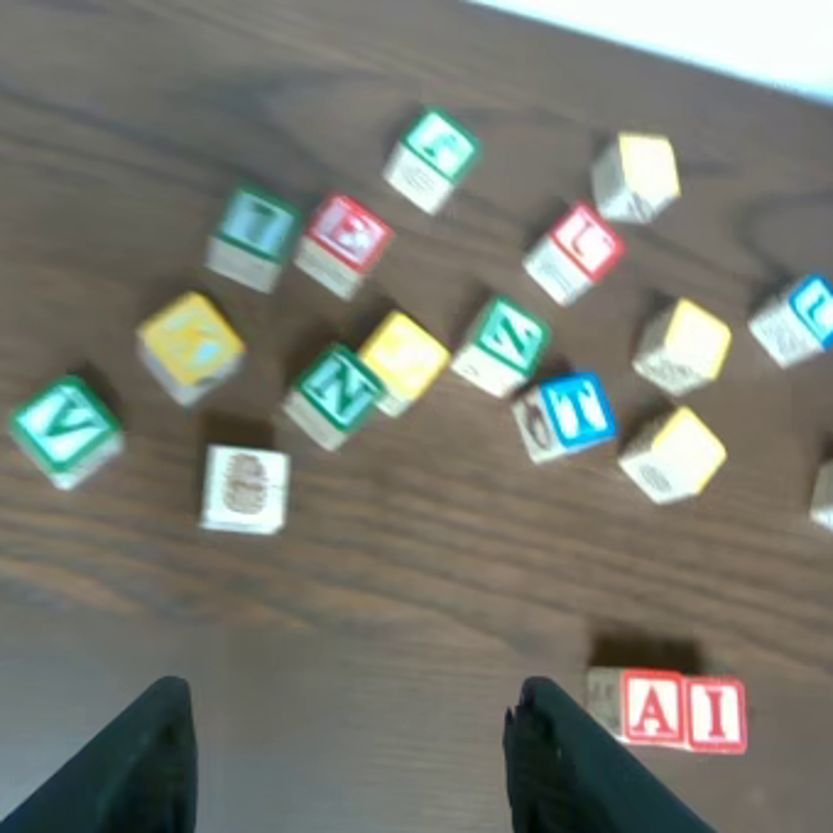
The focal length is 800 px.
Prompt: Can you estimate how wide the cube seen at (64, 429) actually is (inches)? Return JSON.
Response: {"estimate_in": 1.3}

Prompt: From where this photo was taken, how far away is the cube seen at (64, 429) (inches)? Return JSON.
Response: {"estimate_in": 12.0}

